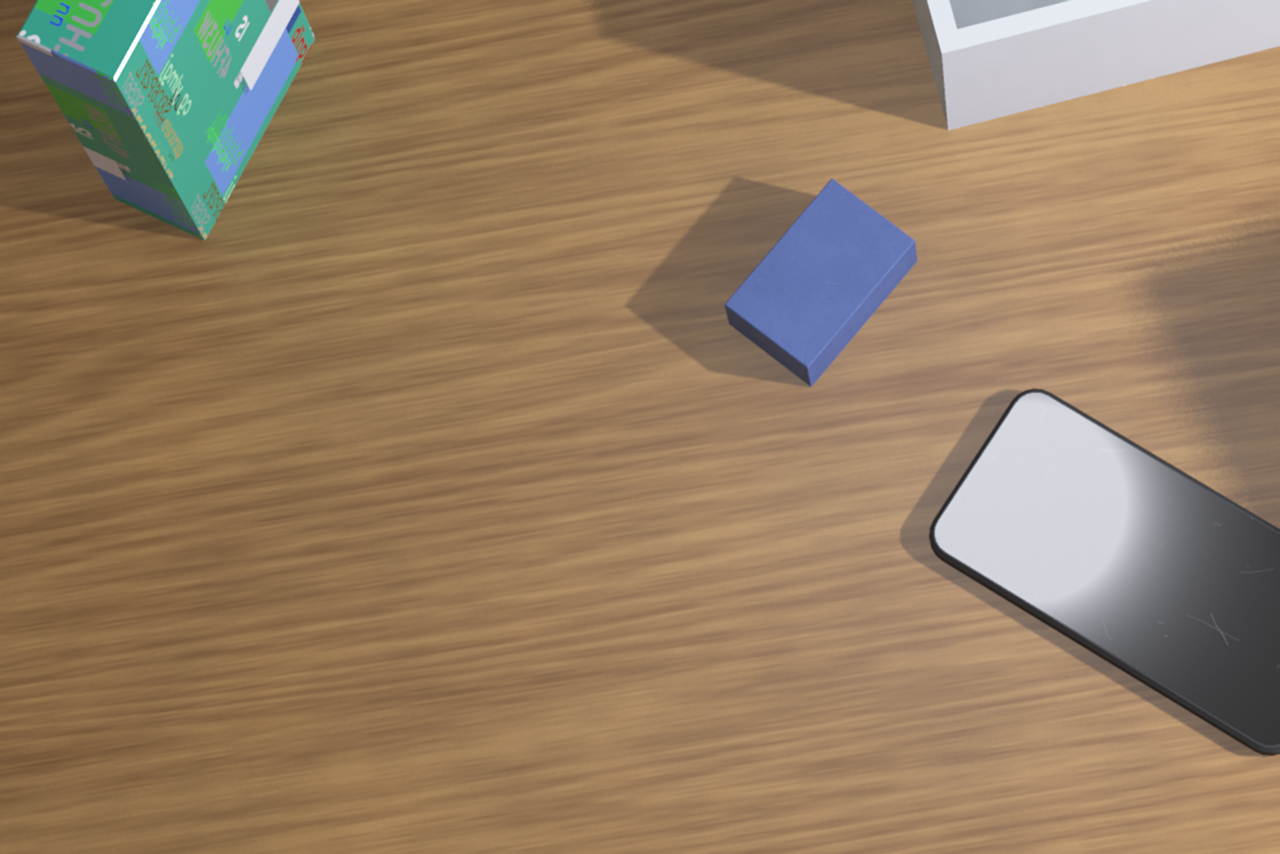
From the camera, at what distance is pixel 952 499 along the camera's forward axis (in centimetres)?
158.5

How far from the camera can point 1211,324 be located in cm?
160.3

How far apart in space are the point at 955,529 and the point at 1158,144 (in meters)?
0.158

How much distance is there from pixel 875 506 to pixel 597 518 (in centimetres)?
9.6

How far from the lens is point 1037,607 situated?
5.156ft

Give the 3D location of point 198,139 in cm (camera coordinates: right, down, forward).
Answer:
(-15.1, -9.8, 159.2)

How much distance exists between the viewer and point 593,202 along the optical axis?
1.636m

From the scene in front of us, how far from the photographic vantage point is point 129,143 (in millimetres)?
1562

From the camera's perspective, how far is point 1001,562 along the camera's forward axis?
5.174 feet

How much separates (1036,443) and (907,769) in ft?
0.395

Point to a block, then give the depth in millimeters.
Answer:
(821,282), 1596 millimeters

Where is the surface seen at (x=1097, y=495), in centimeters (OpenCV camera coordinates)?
(15.5, 2.3, 158.1)

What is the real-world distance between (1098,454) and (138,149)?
341 millimetres

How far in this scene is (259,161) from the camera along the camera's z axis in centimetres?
165.2

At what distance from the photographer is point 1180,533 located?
1.574 m
